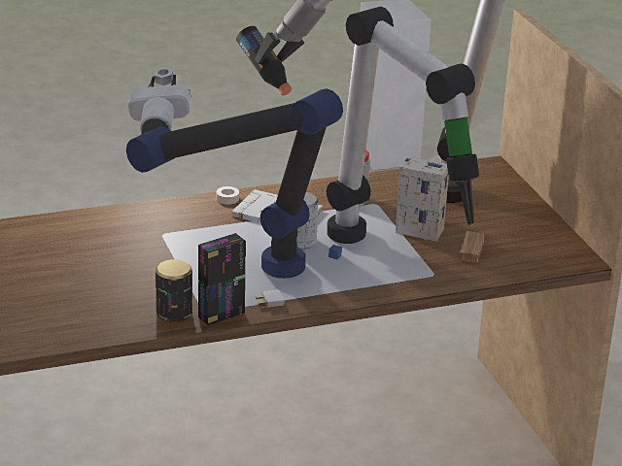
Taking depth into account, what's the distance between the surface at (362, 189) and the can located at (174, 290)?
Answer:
Going straight from the surface at (362, 189) to the can located at (174, 290) covers 1.8 feet.
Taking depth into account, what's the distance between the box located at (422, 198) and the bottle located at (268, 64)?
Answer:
Going straight from the box located at (422, 198) to the bottle located at (268, 64) covers 1.6 feet.
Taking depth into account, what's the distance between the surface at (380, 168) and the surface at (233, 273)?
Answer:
Going straight from the surface at (380, 168) to the surface at (233, 273) covers 6.8 feet.
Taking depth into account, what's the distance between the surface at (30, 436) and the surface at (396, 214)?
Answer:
Going straight from the surface at (30, 436) to the surface at (396, 214) covers 3.5 feet.
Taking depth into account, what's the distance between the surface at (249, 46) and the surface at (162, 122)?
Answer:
Going straight from the surface at (249, 46) to the surface at (162, 122) covers 1.6 feet.
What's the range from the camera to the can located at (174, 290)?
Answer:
Looking through the camera, the can located at (174, 290) is about 10.0 feet away.
